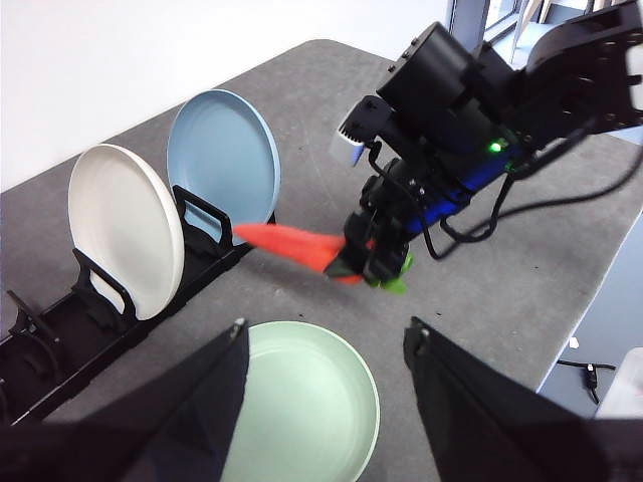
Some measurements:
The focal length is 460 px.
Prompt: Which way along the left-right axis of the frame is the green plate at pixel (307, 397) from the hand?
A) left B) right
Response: A)

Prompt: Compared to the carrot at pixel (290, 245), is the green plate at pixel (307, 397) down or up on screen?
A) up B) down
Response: B)

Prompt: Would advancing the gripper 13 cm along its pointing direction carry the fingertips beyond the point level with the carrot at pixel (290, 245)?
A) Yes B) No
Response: B)

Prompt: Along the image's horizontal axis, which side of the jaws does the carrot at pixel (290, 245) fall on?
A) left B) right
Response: A)

